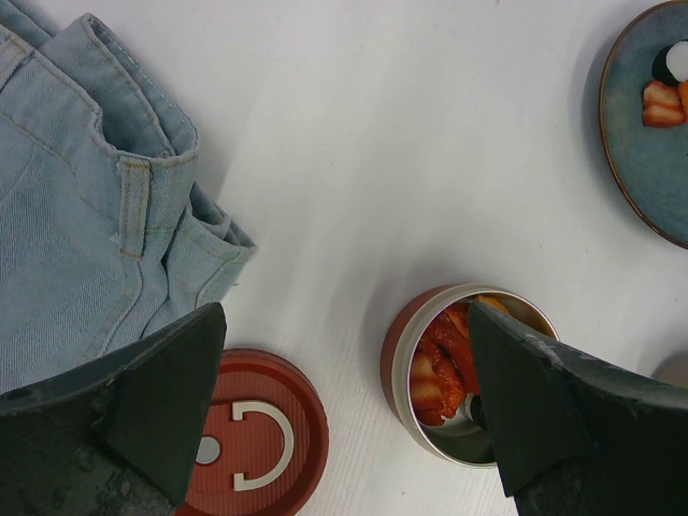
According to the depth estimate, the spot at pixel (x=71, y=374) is 87 mm from the camera.
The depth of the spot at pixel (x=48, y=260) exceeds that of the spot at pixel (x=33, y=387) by 161 mm.
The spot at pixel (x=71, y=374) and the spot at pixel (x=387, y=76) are 286 mm apart.
